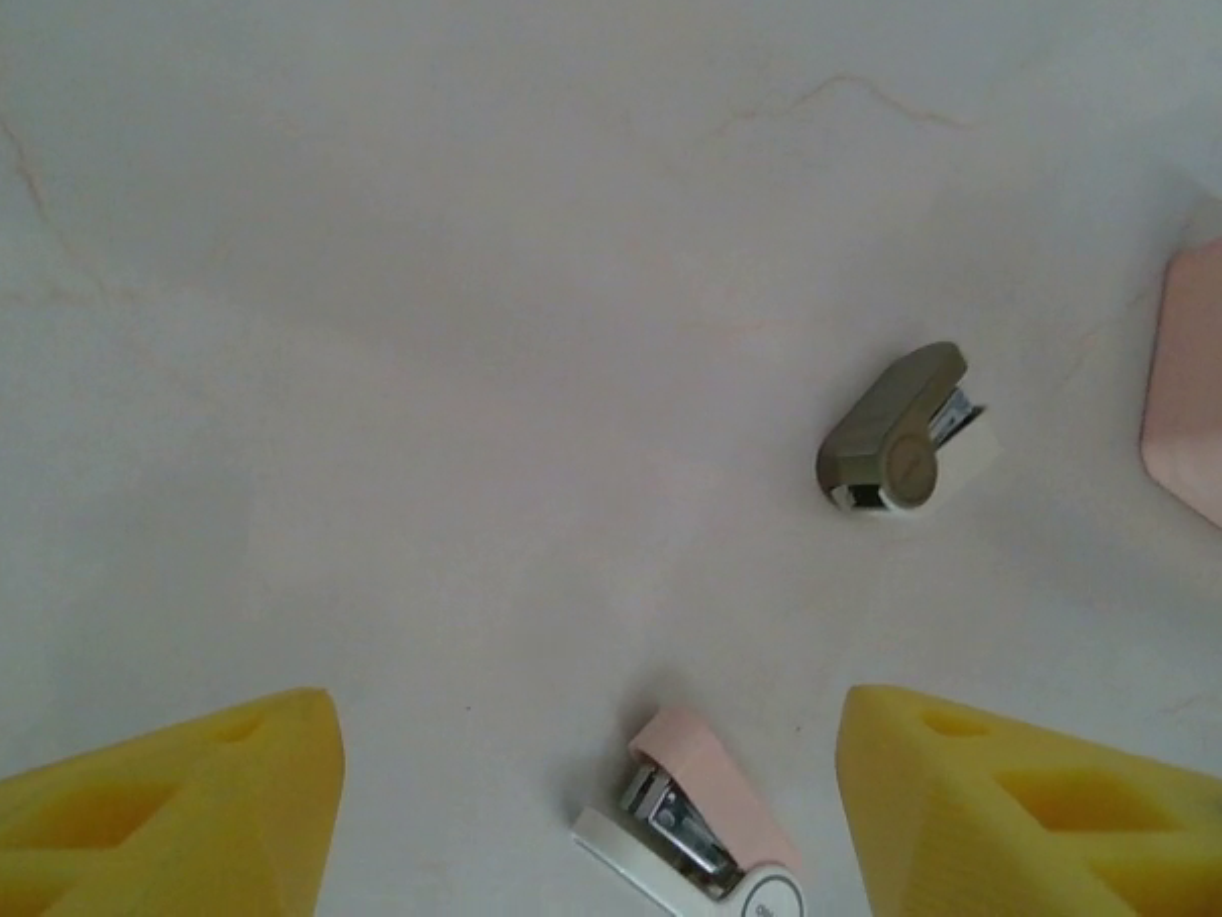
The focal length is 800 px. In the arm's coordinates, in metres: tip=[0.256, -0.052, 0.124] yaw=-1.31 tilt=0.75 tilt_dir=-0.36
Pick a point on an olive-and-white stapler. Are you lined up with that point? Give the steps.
Olive-and-white stapler: pixel (903, 433)
Where the gripper would land, going straight down: (371, 636)
Error right in the picture ~ 0.153 m
Error up in the picture ~ 0.053 m
Picture right, in the arm's axes = (cos(yaw), sin(yaw)) = (cos(-1.31), sin(-1.31)) = (0.258, -0.966)
Picture up, in the arm's axes = (-sin(yaw), cos(yaw)) = (0.966, 0.258)
Move = error right * picture right + error up * picture up = 0.153 * (0.258, -0.966) + 0.053 * (0.966, 0.258) = (0.091, -0.134) m
Target = tip + move = (0.256, -0.052) + (0.091, -0.134) = (0.347, -0.186) m
Length of the move = sqrt(0.091**2 + (-0.134)**2) = 0.162 m
Lined up (within 0.02 m)? 0.162 >= 0.02, so no
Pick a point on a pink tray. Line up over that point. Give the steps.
Pink tray: pixel (1188, 380)
Where the gripper would land, going straight down: (371, 636)
Error right in the picture ~ 0.334 m
Error up in the picture ~ 0.085 m
Picture right, in the arm's axes = (cos(yaw), sin(yaw)) = (cos(-1.31), sin(-1.31)) = (0.258, -0.966)
Picture up, in the arm's axes = (-sin(yaw), cos(yaw)) = (0.966, 0.258)
Move = error right * picture right + error up * picture up = 0.334 * (0.258, -0.966) + 0.085 * (0.966, 0.258) = (0.168, -0.301) m
Target = tip + move = (0.256, -0.052) + (0.168, -0.301) = (0.424, -0.353) m
Length of the move = sqrt(0.168**2 + (-0.301)**2) = 0.345 m
Already lined up (within 0.02 m)? 0.345 >= 0.02, so no
